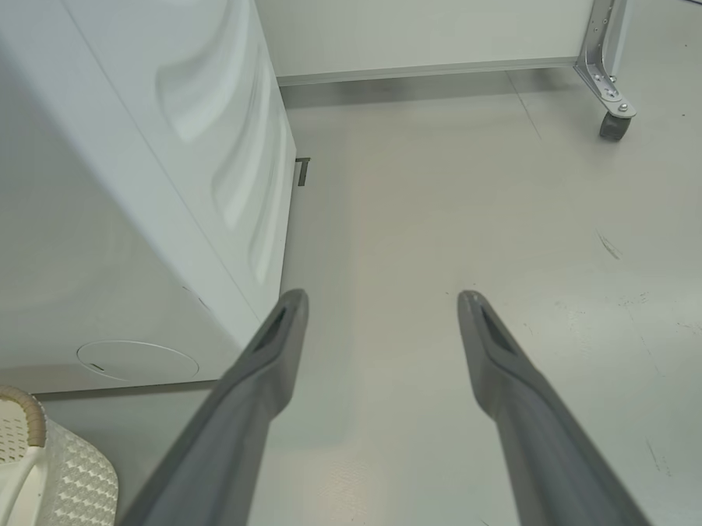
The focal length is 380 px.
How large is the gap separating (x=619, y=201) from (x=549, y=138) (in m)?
0.178

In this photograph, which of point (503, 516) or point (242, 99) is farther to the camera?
point (242, 99)

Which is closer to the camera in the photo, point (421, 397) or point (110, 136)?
point (110, 136)

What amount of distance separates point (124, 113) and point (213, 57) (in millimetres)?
163

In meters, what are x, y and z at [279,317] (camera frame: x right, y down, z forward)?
(-0.017, 0.013, 0.093)

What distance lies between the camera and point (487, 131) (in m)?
0.686

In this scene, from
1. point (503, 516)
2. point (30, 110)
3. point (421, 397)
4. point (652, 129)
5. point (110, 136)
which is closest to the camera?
point (30, 110)

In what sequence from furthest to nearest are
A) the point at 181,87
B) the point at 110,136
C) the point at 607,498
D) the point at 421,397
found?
1. the point at 421,397
2. the point at 181,87
3. the point at 110,136
4. the point at 607,498

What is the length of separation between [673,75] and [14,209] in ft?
3.519

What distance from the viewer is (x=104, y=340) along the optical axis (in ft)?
1.083

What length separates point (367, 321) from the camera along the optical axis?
0.465 m

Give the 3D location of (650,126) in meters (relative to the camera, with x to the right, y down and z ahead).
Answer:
(0.531, -0.243, 0.646)

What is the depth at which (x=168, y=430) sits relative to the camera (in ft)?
1.342

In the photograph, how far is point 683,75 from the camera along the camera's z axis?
29.08 inches

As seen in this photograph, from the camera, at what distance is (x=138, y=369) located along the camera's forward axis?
379 millimetres

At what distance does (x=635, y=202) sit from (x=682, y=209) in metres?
0.061

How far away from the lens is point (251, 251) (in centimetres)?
40.3

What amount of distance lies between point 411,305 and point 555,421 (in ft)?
1.344

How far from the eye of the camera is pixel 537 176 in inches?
23.55

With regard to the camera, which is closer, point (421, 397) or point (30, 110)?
point (30, 110)

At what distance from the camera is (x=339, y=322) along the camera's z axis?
47.0 centimetres

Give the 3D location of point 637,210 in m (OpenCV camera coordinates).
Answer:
(0.412, -0.076, 0.527)

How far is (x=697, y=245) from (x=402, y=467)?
47.7 cm
